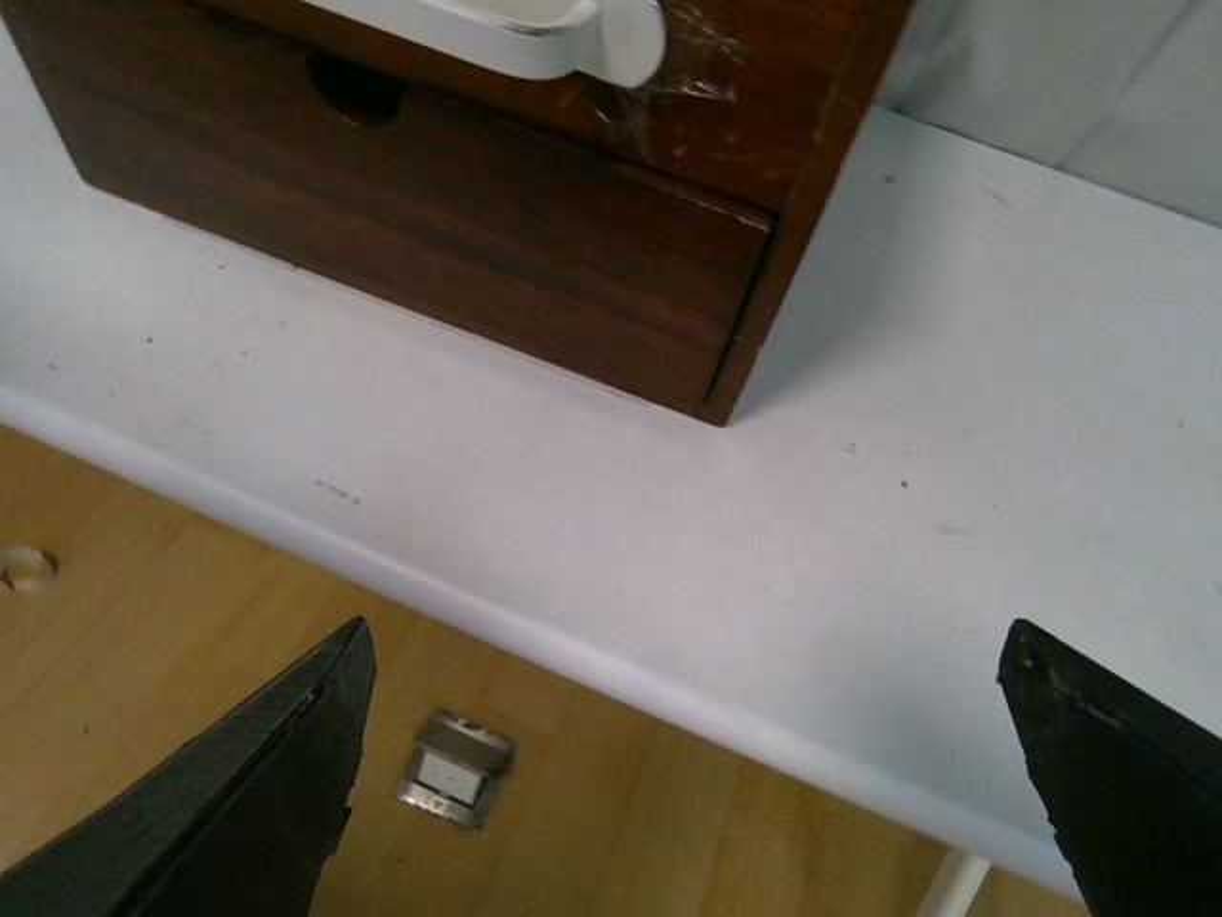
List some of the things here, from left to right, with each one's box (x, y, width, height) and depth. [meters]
dark wooden drawer box: [0, 0, 907, 422]; 0.282 m
beige ring: [0, 546, 55, 46]; 1.048 m

